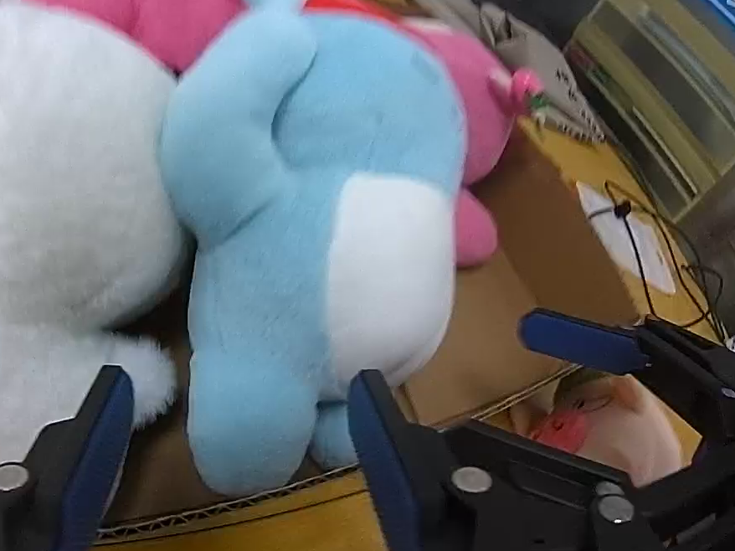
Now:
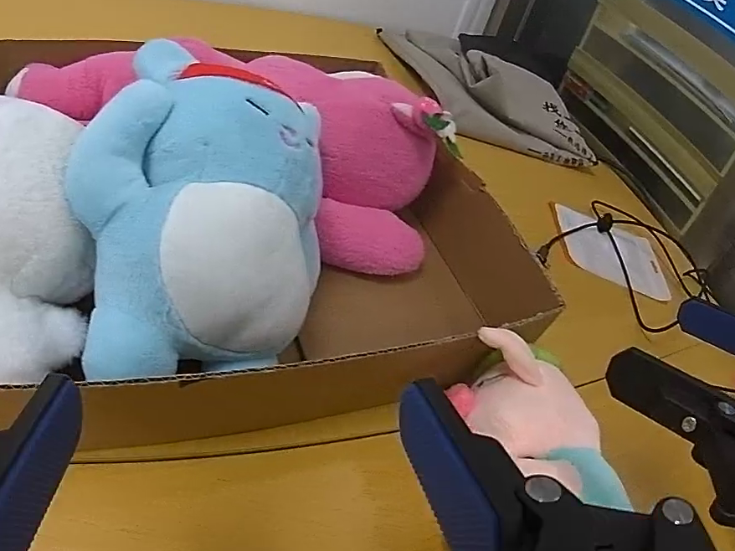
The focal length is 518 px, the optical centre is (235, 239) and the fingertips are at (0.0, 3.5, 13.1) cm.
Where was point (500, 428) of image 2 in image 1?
[618, 461]
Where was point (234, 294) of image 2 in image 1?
[406, 335]
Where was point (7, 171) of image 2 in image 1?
[74, 137]
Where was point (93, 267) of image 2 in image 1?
[186, 284]
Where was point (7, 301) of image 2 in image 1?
[68, 349]
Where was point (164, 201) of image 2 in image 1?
[325, 200]
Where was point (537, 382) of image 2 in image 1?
[641, 408]
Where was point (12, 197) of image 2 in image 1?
[86, 184]
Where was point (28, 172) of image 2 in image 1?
[108, 138]
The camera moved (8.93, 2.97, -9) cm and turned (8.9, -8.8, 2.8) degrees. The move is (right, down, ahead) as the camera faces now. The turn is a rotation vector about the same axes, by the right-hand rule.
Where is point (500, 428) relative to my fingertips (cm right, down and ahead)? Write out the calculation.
Same point in image 1: (618, 461)
Lens distortion: too large to triangulate
Depth ≈ 22.1 cm
Right of the camera ≈ 13.1 cm
Down from the camera ≈ 9.4 cm
Offset = (right, down, depth) - fingertips = (13.1, 9.4, 22.1) - (0.0, 3.5, 13.1) = (13.1, 5.9, 9.0) cm
Between the fingers? no
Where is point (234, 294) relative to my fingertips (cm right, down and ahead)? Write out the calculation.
Same point in image 1: (406, 335)
Lens distortion: small
With the camera's turn undone = (406, 335) rotated by (-8.9, 8.8, -2.8) degrees = (517, 420)
Shift in x = 517 - 234 = 283 px
Pixels from centre = 517 - 235 = 282 px
Depth = (focal length * move right - pixels from centre * move ahead) / shift = (518 * 8.93 - 282 * (-9)) / 283 = (4625.74 - (-2538)) / 283 = 7163.74 / 283 = 25.3 cm
Right of the camera = (x - centre x) * depth / focal length = (234 - 235) * 25.3 / 518 = 0.0 cm
Down from the camera = (y - centre y) * depth / focal length = (294 - 239) * 25.3 / 518 = 2.7 cm
Offset = (right, down, depth) - fingertips = (0.0, 2.7, 25.3) - (0.0, 3.5, 13.1) = (0.0, -0.8, 12.2) cm
Between the fingers? no
